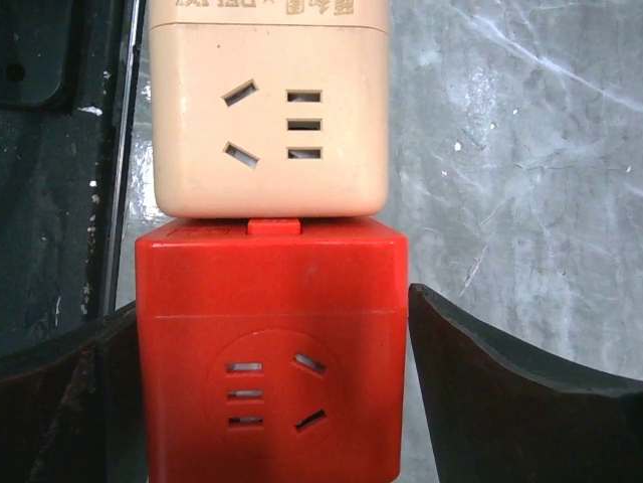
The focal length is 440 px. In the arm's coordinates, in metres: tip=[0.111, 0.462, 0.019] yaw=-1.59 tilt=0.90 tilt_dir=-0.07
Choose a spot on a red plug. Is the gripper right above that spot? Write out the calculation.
Red plug: pixel (273, 299)
Where the gripper would land: (295, 294)
Offset right in the image ~ -0.006 m
Offset up in the image ~ 0.004 m
Image right, in the arm's axes = (cos(yaw), sin(yaw)) = (cos(-1.59), sin(-1.59)) = (-0.019, -1.000)
Image up, in the arm's axes = (-sin(yaw), cos(yaw)) = (1.000, -0.019)
Move = offset right * image right + offset up * image up = -0.006 * (-0.019, -1.000) + 0.004 * (1.000, -0.019) = (0.004, 0.006) m
New position = tip + move = (0.111, 0.462) + (0.004, 0.006) = (0.115, 0.468) m
Distance to move = sqrt(0.004**2 + 0.006**2) = 0.007 m
Lined up (within 0.02 m)? 0.007 < 0.02, so yes
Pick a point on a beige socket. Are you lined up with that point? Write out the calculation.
Beige socket: pixel (270, 79)
Where the gripper would land: (295, 294)
Offset right in the image ~ -0.007 m
Offset up in the image ~ 0.052 m
Image right, in the arm's axes = (cos(yaw), sin(yaw)) = (cos(-1.59), sin(-1.59)) = (-0.019, -1.000)
Image up, in the arm's axes = (-sin(yaw), cos(yaw)) = (1.000, -0.019)
Move = offset right * image right + offset up * image up = -0.007 * (-0.019, -1.000) + 0.052 * (1.000, -0.019) = (0.052, 0.006) m
New position = tip + move = (0.111, 0.462) + (0.052, 0.006) = (0.163, 0.468) m
Distance to move = sqrt(0.052**2 + 0.006**2) = 0.052 m
Lined up (within 0.02 m)? 0.052 >= 0.02, so no
